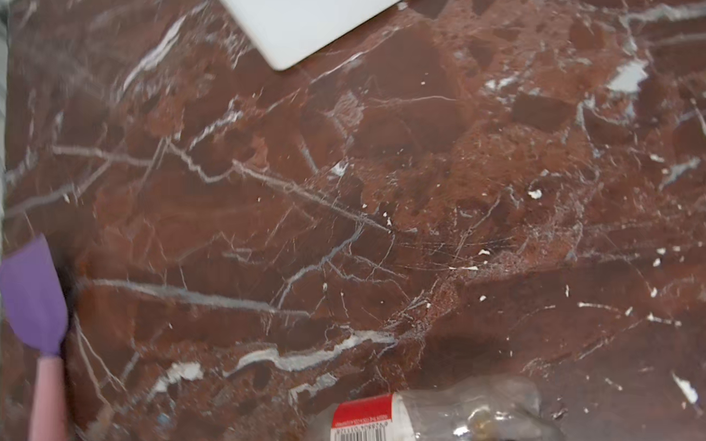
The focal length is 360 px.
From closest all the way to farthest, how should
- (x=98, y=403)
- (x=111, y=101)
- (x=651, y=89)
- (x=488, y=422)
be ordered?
1. (x=488, y=422)
2. (x=651, y=89)
3. (x=98, y=403)
4. (x=111, y=101)

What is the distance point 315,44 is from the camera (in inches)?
11.17

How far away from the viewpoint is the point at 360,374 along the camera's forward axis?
8.87 inches

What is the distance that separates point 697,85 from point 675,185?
0.05 meters

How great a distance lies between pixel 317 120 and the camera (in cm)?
28.1

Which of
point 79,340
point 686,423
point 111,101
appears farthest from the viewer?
point 111,101

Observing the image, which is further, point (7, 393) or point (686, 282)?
point (7, 393)

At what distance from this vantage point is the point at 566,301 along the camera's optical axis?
0.21m

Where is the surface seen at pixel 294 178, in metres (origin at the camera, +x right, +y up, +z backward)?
(-0.046, 0.029, -0.274)

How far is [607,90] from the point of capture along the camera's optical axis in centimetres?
23.4

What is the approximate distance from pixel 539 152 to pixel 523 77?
0.157ft

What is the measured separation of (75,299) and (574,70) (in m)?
0.41

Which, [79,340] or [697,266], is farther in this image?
[79,340]

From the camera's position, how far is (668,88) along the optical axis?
0.23 meters

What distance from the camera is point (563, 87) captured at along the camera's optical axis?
24.1 centimetres

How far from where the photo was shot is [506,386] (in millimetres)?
177

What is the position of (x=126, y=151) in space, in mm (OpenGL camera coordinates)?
(-214, 60, -327)

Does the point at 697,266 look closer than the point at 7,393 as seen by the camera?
Yes

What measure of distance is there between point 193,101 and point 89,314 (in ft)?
0.65

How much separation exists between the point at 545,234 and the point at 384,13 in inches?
7.29

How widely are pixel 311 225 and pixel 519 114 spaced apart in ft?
0.48

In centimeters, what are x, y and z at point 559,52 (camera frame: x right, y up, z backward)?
(12.3, 9.4, -24.7)

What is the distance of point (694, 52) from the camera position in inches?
8.99
